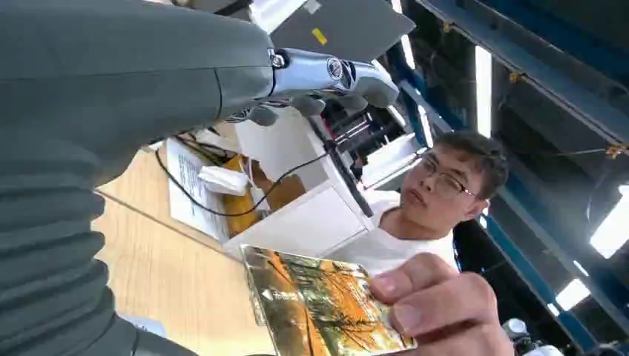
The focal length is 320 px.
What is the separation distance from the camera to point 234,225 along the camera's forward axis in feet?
2.10

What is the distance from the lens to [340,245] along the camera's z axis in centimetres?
69.1

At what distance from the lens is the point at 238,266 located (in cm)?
60.0
